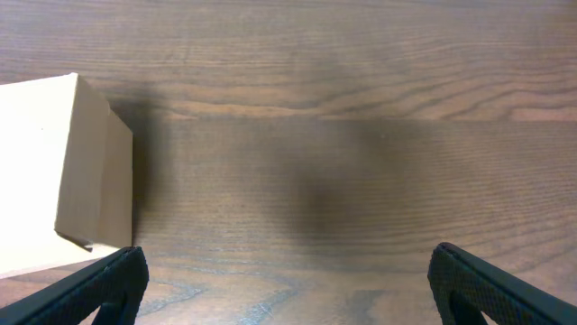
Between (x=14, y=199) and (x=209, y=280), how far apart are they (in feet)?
0.511

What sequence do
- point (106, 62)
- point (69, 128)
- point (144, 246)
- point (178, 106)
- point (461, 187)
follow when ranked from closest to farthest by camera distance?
point (69, 128), point (144, 246), point (461, 187), point (178, 106), point (106, 62)

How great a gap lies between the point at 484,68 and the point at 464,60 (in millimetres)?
25

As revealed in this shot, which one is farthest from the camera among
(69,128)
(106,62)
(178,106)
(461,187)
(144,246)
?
(106,62)

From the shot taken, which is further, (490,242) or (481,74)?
(481,74)

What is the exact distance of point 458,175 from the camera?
1.004ft

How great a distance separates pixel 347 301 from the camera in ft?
0.841

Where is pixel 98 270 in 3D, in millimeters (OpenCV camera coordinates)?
(-48, 28, 74)

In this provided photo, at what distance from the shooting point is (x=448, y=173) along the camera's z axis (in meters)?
0.307

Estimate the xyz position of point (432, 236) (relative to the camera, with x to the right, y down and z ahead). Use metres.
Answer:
(0.141, 0.072, 0.280)

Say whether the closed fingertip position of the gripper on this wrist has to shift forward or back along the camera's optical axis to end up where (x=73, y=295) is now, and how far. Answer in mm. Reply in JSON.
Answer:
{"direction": "back", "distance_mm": 30}

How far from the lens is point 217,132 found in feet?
1.077

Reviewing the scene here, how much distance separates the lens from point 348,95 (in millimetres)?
349

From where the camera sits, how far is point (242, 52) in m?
0.377

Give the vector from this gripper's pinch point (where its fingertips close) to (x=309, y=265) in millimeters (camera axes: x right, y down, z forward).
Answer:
(22, 61, 174)

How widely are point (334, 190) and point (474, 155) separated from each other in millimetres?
161

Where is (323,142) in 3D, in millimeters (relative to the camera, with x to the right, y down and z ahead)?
(41, -21, 323)

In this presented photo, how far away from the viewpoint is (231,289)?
0.857 feet

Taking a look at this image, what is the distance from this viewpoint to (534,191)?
29.8cm

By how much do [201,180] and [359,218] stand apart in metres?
0.165

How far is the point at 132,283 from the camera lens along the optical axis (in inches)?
3.48

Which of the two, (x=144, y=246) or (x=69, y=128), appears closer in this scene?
(x=69, y=128)

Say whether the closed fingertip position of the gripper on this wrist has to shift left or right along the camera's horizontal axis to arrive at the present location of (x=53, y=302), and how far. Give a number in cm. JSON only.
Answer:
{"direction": "left", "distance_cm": 4.8}

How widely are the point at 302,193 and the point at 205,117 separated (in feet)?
0.468

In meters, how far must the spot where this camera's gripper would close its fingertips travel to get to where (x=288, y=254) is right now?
0.186

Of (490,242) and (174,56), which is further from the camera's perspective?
(174,56)

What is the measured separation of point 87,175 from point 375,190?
25.6cm
